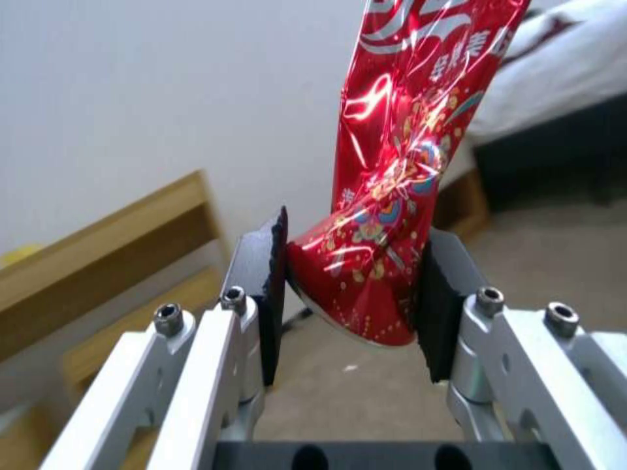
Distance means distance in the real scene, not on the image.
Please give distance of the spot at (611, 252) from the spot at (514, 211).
2.1 ft
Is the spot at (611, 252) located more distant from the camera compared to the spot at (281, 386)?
Nope
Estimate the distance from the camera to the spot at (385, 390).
3.2 ft
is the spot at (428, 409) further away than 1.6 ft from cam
Yep
